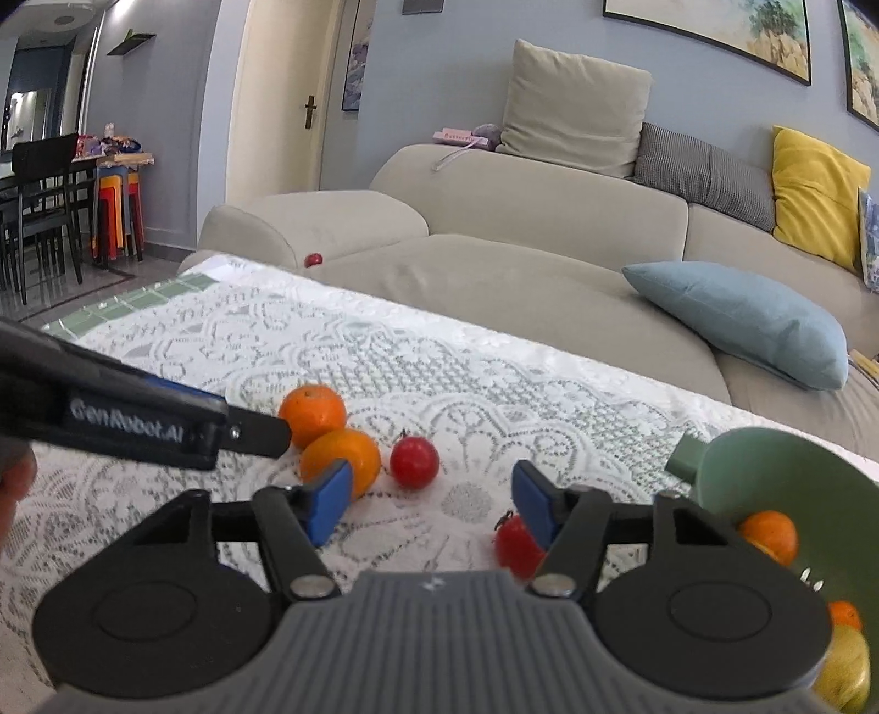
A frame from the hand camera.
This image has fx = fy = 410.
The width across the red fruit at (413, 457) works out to 0.029 meters.
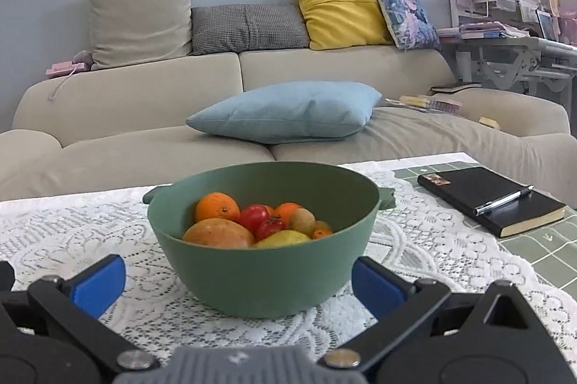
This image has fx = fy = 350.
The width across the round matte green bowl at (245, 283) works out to 0.152 meters.
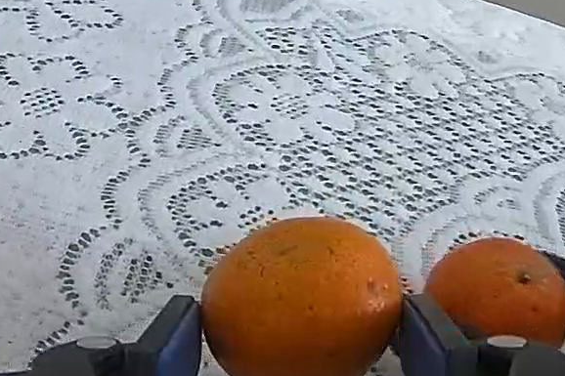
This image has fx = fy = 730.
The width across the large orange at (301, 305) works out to 0.041 meters.
